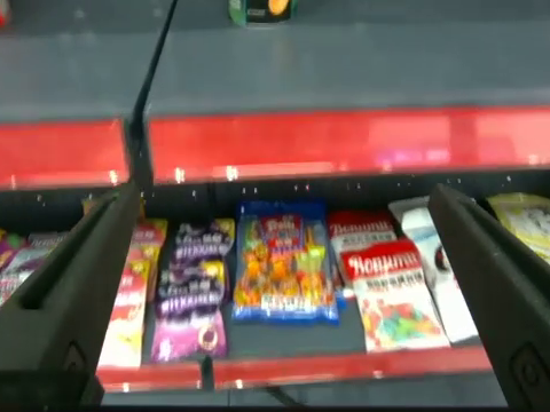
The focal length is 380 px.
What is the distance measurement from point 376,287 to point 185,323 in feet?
0.97

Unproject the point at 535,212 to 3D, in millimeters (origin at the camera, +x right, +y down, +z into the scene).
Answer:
(489, 12, 727)

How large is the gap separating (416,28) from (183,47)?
207 millimetres

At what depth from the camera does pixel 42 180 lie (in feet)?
0.82

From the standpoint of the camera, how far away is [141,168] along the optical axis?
253 millimetres

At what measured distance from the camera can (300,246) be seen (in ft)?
2.09

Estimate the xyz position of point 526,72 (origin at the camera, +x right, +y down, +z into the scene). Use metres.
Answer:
(0.180, -0.096, 0.279)

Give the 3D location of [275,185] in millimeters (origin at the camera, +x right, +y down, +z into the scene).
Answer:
(-1, -35, 692)

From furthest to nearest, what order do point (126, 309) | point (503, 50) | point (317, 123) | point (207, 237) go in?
1. point (207, 237)
2. point (126, 309)
3. point (503, 50)
4. point (317, 123)

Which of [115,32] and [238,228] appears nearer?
[115,32]

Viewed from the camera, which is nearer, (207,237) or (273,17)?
(273,17)

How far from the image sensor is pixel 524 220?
2.341 ft

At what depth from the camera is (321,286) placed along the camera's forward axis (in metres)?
0.59

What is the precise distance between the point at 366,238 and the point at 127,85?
503mm

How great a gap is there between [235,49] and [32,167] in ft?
0.58

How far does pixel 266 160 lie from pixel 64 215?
61.6cm

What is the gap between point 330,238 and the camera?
679 millimetres

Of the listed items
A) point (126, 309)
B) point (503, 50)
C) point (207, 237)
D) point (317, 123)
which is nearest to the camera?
point (317, 123)

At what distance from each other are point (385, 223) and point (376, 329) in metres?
0.21

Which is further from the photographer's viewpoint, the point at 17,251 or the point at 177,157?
the point at 17,251

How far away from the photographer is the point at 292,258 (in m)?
0.62

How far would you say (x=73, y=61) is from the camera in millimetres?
297

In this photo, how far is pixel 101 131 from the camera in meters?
0.24
